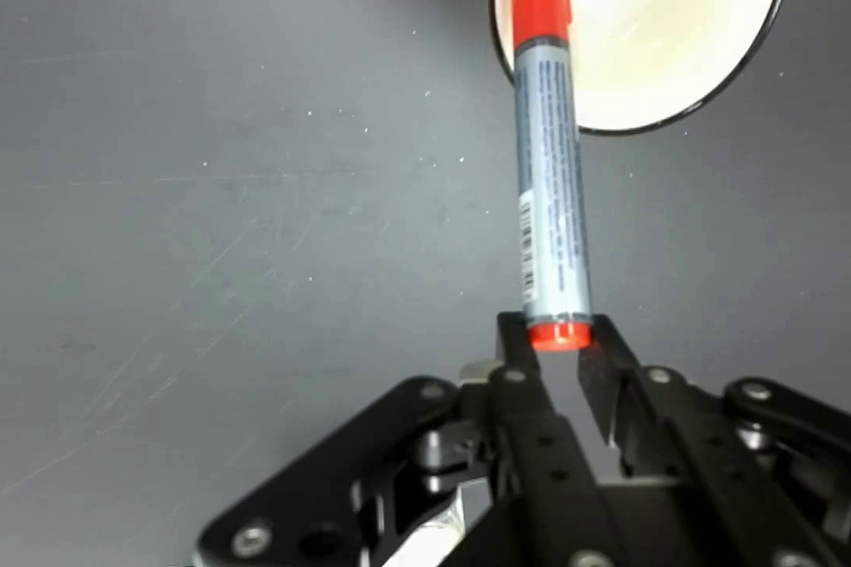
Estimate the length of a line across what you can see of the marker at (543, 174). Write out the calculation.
Real span ≈ 1.8 cm
Endpoints: (518, 176), (579, 172)
Apparent span = sqrt((579 - 518)^2 + (176 - 172)^2) = 61 px
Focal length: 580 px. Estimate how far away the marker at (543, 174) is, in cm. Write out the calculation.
Depth = focal length * real span / apparent span = 580 * 1.8 / 61 = 17.1 cm
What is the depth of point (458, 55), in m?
0.284
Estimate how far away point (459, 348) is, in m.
0.403
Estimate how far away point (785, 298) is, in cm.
38.4
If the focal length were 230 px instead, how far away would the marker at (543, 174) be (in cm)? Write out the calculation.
Depth = focal length * real span / apparent span = 230 * 1.8 / 61 = 6.8 cm
